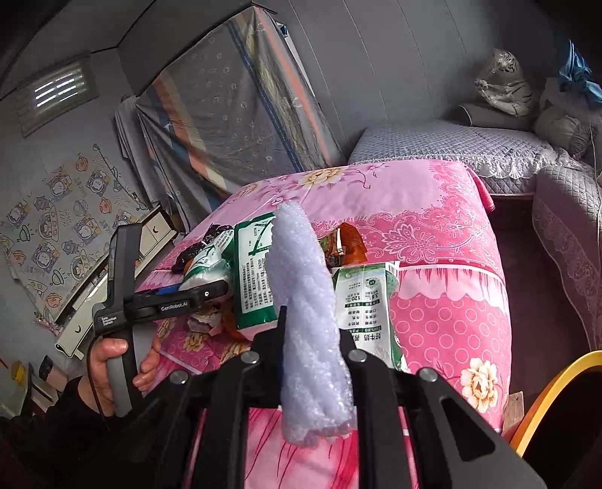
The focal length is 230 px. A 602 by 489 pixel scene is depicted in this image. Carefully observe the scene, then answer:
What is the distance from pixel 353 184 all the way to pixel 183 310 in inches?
16.54

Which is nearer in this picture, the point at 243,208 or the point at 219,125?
the point at 243,208

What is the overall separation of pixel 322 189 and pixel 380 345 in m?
0.422

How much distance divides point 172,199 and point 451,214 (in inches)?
95.55

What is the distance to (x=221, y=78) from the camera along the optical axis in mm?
1164

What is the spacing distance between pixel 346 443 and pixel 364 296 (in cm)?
13.4

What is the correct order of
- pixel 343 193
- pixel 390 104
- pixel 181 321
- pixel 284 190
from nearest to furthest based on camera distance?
pixel 181 321
pixel 343 193
pixel 284 190
pixel 390 104

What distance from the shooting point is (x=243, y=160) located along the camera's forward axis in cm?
157.8

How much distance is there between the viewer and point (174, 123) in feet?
4.924

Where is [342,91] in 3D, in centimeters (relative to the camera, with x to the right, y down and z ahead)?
(32.9, -128.3, 145.9)

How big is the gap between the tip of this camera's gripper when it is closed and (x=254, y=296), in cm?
10.8

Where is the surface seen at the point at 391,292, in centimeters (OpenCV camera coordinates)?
(9.1, 3.7, 22.0)

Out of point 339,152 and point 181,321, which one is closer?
point 181,321

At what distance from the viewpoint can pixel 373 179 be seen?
0.470 metres

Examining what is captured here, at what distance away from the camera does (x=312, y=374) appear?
0.235 feet

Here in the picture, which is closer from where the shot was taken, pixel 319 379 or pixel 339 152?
pixel 319 379

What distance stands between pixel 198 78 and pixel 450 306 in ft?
6.223

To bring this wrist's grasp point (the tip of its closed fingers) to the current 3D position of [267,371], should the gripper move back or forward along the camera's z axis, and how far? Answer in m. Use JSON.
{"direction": "back", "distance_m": 0.051}

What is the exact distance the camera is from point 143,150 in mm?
1822

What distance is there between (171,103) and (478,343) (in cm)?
217.7

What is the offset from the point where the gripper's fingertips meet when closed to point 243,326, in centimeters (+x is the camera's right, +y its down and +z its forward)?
(-5.7, 3.2, 8.5)

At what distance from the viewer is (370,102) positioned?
1.451 m

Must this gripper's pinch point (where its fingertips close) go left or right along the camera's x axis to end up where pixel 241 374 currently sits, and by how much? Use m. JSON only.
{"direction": "left", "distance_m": 0.021}

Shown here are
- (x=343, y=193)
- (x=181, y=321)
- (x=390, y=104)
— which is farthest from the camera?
(x=390, y=104)

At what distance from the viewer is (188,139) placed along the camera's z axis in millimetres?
1576

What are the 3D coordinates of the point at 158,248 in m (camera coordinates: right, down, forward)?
(-1.583, -0.083, 2.226)

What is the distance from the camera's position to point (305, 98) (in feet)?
3.985
